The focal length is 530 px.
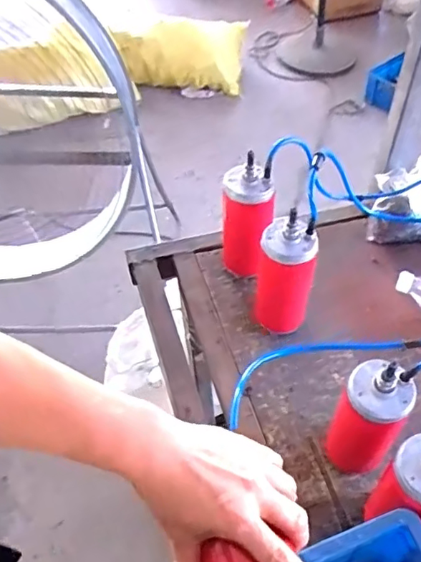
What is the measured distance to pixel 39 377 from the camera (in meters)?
0.396

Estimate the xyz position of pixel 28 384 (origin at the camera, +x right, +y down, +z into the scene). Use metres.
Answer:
(-0.127, 0.076, 0.393)

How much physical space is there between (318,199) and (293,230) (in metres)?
0.333

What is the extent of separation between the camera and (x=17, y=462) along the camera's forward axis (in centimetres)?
144.8

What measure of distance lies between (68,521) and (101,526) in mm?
84

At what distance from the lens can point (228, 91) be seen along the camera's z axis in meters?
2.471

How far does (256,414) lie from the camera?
2.381 ft

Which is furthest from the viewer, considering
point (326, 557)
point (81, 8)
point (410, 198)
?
point (81, 8)

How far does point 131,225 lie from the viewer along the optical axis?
6.437 ft

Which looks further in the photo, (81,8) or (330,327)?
(81,8)

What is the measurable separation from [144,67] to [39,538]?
2017 millimetres

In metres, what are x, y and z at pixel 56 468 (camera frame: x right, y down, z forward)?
(-0.400, 0.500, 1.424)

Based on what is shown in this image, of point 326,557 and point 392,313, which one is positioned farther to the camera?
point 392,313

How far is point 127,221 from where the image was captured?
1.936 meters

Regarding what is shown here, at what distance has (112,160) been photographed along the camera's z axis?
58.89 inches

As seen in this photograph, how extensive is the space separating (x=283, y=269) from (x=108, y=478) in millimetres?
934

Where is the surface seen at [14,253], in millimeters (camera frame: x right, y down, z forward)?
(-568, -71, 1683)

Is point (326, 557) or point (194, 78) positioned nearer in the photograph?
point (326, 557)

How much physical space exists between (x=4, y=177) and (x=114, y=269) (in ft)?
1.442

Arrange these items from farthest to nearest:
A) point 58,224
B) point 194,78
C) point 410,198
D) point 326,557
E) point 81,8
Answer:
point 194,78
point 58,224
point 81,8
point 410,198
point 326,557

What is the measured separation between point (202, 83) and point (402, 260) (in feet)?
6.124

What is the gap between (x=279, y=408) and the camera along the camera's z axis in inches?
28.57

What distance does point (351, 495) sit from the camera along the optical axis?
636 mm
